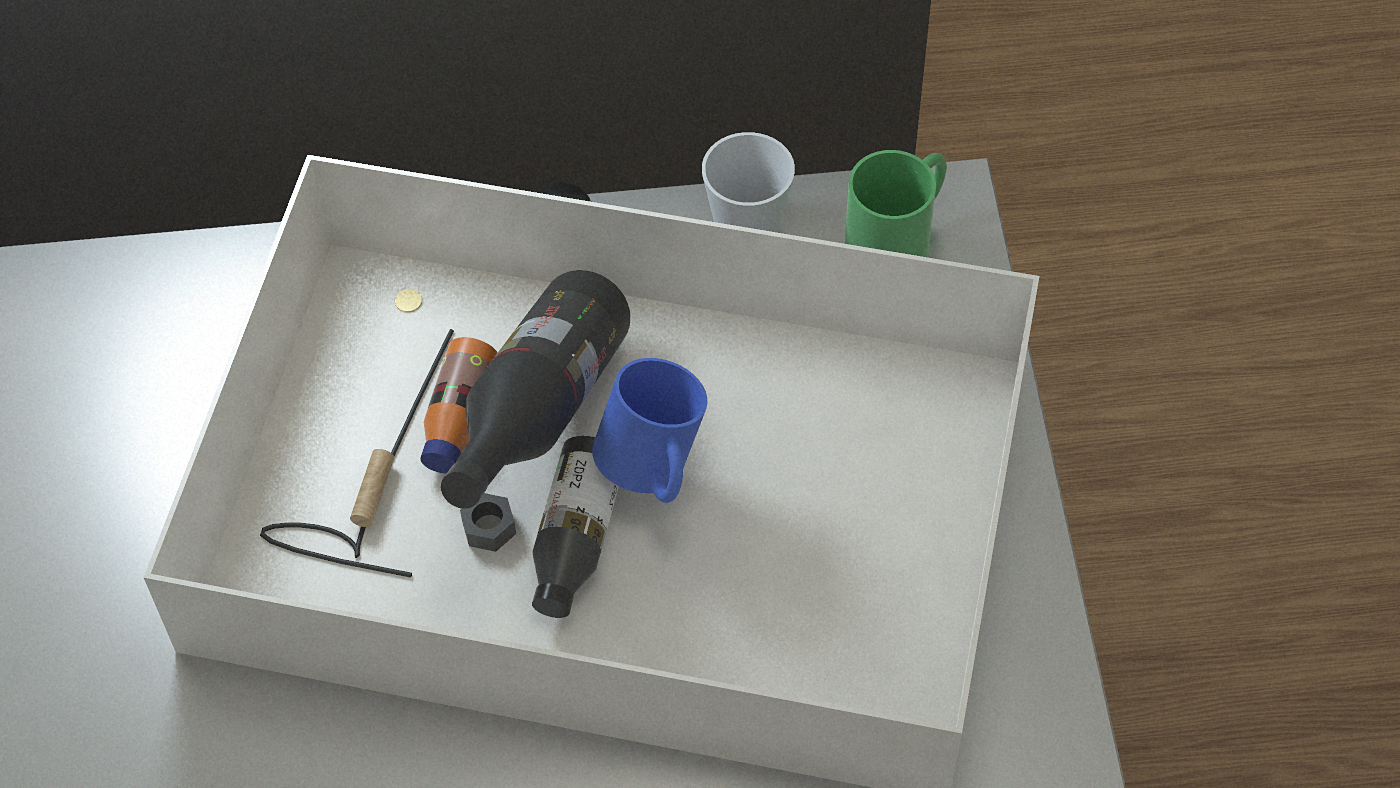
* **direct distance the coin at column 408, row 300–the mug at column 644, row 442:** 0.31 m
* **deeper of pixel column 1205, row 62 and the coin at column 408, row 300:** pixel column 1205, row 62
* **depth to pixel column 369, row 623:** 1.71 m
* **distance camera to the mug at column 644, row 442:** 1.80 m
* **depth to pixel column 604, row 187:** 2.57 m
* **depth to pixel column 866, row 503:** 1.89 m
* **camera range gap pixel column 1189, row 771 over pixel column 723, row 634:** 0.64 m
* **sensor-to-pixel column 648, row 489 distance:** 1.84 m
